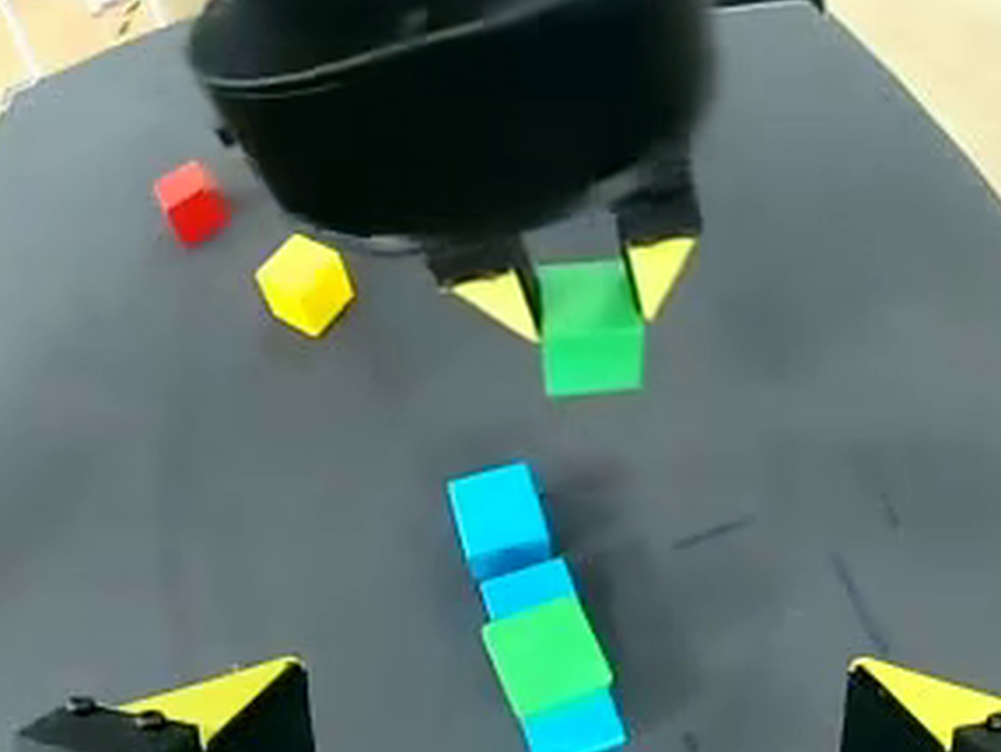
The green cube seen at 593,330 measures 2.9 cm across.
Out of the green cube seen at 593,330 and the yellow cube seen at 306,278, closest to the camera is the green cube.
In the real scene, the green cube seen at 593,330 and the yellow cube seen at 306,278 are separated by 16.2 cm, point to point.
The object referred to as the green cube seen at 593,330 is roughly 4.1 cm long.
